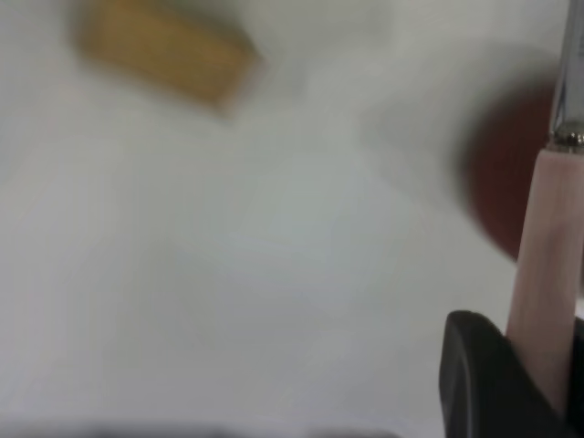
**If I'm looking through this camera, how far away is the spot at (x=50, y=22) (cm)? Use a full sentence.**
In camera coordinates, the spot at (x=50, y=22) has a depth of 20.0 centimeters.

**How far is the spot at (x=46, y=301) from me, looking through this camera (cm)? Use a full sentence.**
The range from the camera to the spot at (x=46, y=301) is 26.8 centimeters.

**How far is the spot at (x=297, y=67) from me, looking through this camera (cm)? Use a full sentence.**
The spot at (x=297, y=67) is at a depth of 23.9 centimeters.

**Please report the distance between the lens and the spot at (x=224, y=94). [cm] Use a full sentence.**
By my estimate, the spot at (x=224, y=94) is 20.9 centimeters from the camera.

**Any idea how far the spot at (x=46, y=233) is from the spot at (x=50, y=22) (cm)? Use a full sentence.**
As the crow flies, the spot at (x=46, y=233) to the spot at (x=50, y=22) is 9.1 centimeters.

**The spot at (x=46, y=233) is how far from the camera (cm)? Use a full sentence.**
The estimated depth of the spot at (x=46, y=233) from the camera is 24.7 centimeters.

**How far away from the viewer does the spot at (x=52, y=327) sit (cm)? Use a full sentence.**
The camera's distance to the spot at (x=52, y=327) comes out to 27.8 centimeters.

